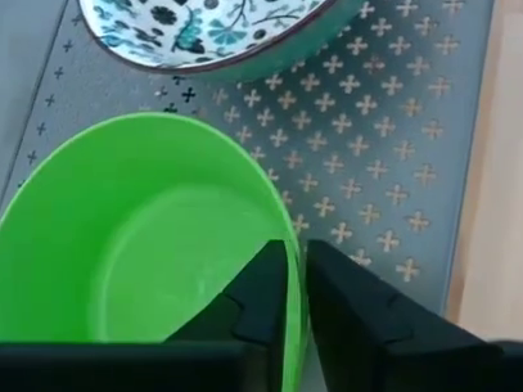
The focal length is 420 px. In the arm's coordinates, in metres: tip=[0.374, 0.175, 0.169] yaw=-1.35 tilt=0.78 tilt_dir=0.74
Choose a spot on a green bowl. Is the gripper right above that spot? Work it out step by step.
Green bowl: pixel (147, 211)
Going straight down, the gripper lands at: (342, 275)
Offset right in the image: about -0.061 m
Offset up in the image: about 0.023 m
Image right, in the arm's axes = (cos(yaw), sin(yaw)) = (cos(-1.35), sin(-1.35)) = (0.219, -0.976)
Image up, in the arm's axes = (-sin(yaw), cos(yaw)) = (0.976, 0.219)
Move = offset right * image right + offset up * image up = -0.061 * (0.219, -0.976) + 0.023 * (0.976, 0.219) = (0.009, 0.065) m
Target = tip + move = (0.374, 0.175) + (0.009, 0.065) = (0.383, 0.240) m
Distance to move = sqrt(0.009^2 + 0.065^2) = 0.066 m
Lined up (within 0.02 m)? 0.066 >= 0.02, so no
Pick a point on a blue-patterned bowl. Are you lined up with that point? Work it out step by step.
Blue-patterned bowl: pixel (229, 16)
Going straight down, the gripper lands at: (342, 275)
Offset right in the image: about -0.040 m
Offset up in the image: about 0.115 m
Image right, in the arm's axes = (cos(yaw), sin(yaw)) = (cos(-1.35), sin(-1.35)) = (0.219, -0.976)
Image up, in the arm's axes = (-sin(yaw), cos(yaw)) = (0.976, 0.219)
Move = offset right * image right + offset up * image up = -0.040 * (0.219, -0.976) + 0.115 * (0.976, 0.219) = (0.103, 0.064) m
Target = tip + move = (0.374, 0.175) + (0.103, 0.064) = (0.477, 0.239) m
Distance to move = sqrt(0.103^2 + 0.064^2) = 0.121 m
Lined up (within 0.02 m)? 0.121 >= 0.02, so no
